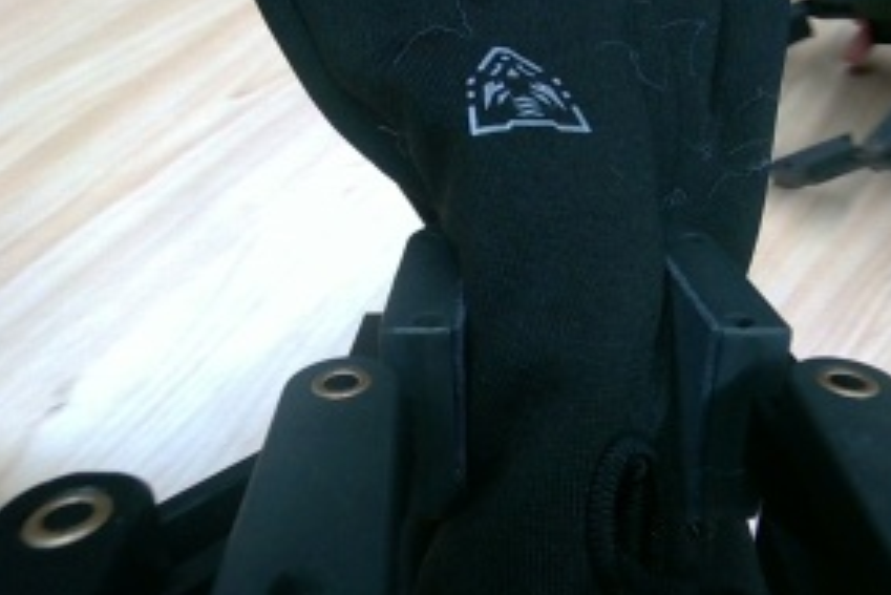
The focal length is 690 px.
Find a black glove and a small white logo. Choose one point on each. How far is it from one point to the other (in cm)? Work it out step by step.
Black glove: pixel (536, 51), depth ≈ 9.7 cm
Small white logo: pixel (517, 96), depth ≈ 9.5 cm
Gap in the image plane ≈ 0.7 cm
Depth gap = 9.7 − 9.5 = 0.2 cm
Total distance = √(gap in the image plane² + depth gap²) = √(0.7² + 0.2²) = 0.7 cm
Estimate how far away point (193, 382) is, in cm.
27.4
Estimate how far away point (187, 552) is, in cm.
6.8
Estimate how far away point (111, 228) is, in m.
0.30
